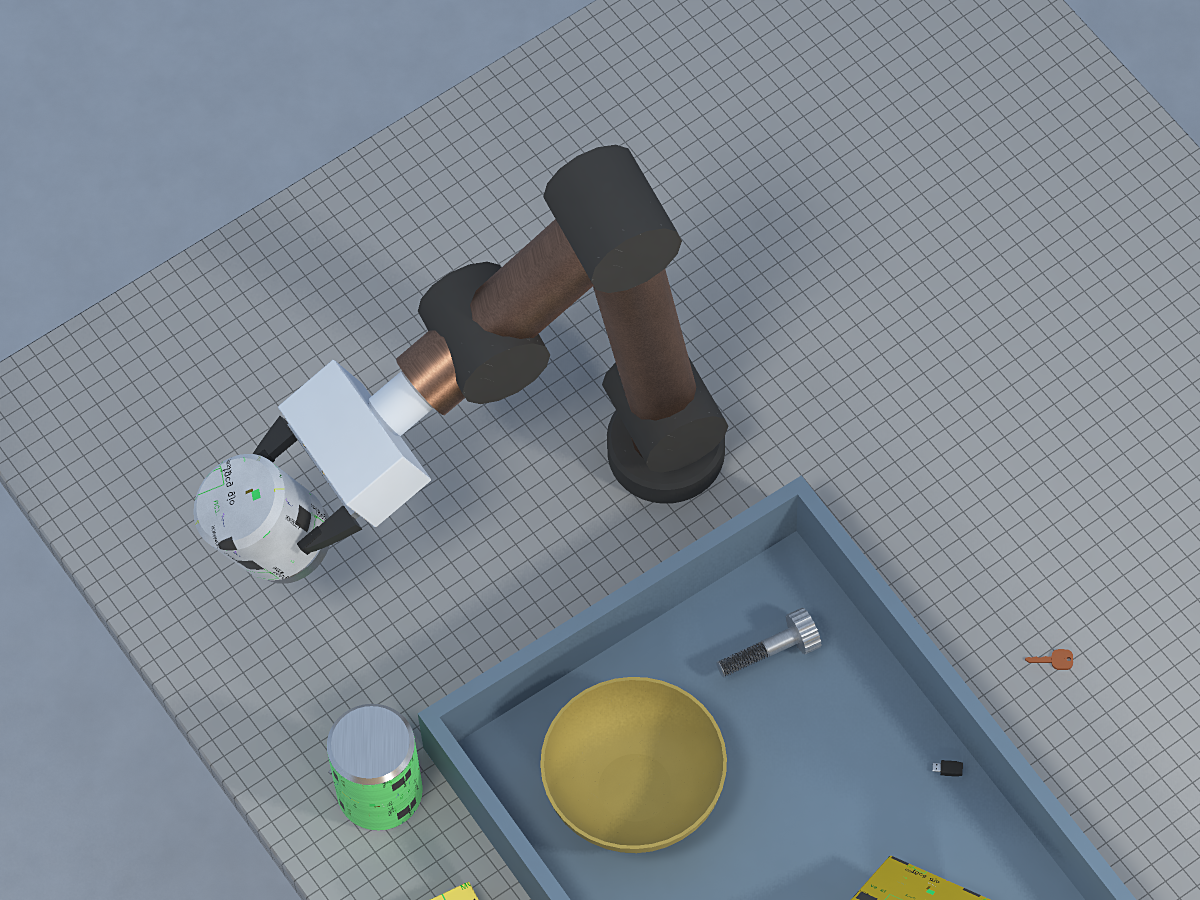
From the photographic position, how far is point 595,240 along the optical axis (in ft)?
10.508

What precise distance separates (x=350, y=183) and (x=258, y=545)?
557 millimetres

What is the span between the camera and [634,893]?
345.1 cm

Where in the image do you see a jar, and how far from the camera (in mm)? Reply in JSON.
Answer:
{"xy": [259, 518], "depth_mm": 3333}

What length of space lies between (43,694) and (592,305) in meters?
0.901

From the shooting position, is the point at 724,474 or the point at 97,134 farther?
the point at 97,134

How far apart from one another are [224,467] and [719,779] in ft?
1.635

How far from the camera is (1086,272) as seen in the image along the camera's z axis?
12.210ft

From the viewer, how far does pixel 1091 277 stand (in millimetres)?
3719

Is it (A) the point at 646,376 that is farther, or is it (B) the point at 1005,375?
(B) the point at 1005,375

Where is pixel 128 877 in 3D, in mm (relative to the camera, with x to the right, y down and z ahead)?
(-487, 442, 4189)

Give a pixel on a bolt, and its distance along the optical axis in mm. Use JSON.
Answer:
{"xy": [776, 643], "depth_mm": 3526}

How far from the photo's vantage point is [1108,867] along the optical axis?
3373 mm

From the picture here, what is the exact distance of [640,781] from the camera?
3.494 m

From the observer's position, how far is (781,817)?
3479 millimetres

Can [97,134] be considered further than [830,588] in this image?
Yes

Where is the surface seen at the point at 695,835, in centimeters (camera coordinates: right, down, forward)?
(8.2, 33.0, 347.4)

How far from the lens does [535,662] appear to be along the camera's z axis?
3484 mm

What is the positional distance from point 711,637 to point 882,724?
0.557ft
